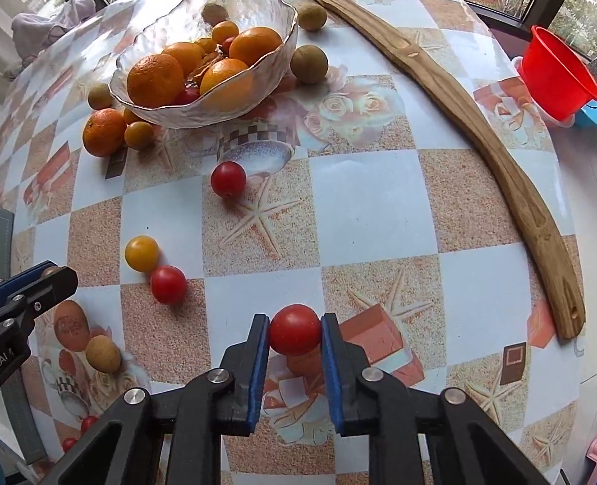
Q1. Out of the point at (105, 93) and the point at (125, 55), which is closer in?
A1. the point at (125, 55)

Q2. Out of the point at (148, 103) and the point at (448, 48), which is closer in?
A2. the point at (148, 103)

Q3. Out of the point at (483, 240) and the point at (371, 404), which is closer in?
A3. the point at (371, 404)

Q4. How much distance separates the camera from the point at (214, 212)?
A4. 157 mm

Q5. what is distance between the point at (483, 240) and the point at (105, 93)
A5. 310 mm

